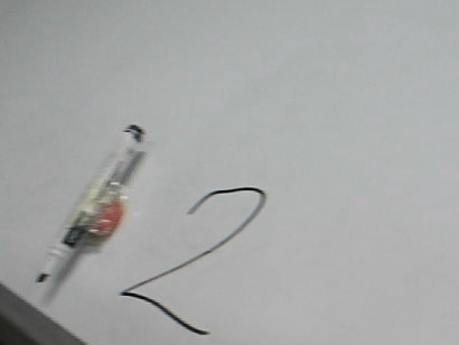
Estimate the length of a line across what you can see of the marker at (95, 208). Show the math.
True size ≈ 3.2 cm
Edge pixels: (80, 199), (118, 223)
Size in pixels = √((118 − 80)² + (223 − 199)²) = 45 px
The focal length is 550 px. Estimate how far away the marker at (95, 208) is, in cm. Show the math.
Distance = focal length × true size ÷ size in pixels = 550 × 3.2 ÷ 45 = 39.1 cm
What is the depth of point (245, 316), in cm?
33.0
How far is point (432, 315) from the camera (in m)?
0.281
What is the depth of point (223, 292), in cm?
34.7
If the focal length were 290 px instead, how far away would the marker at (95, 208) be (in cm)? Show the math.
Distance = focal length × true size ÷ size in pixels = 290 × 3.2 ÷ 45 = 20.6 cm
